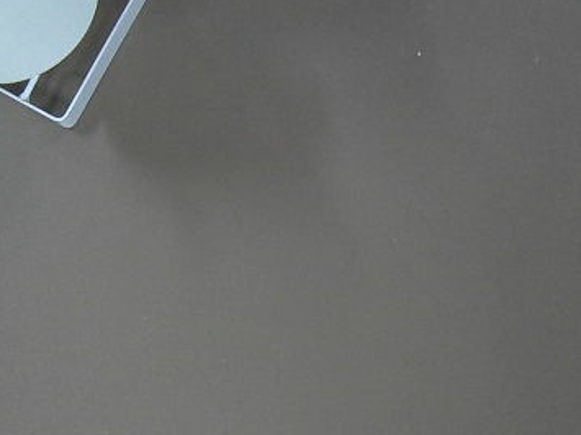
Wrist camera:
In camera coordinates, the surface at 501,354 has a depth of 37.7 centimetres.
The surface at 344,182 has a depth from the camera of 39.3 centimetres.
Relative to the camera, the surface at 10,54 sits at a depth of 30.6 centimetres.
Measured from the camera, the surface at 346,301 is 38.5 centimetres away.
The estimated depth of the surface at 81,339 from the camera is 38.9 centimetres.
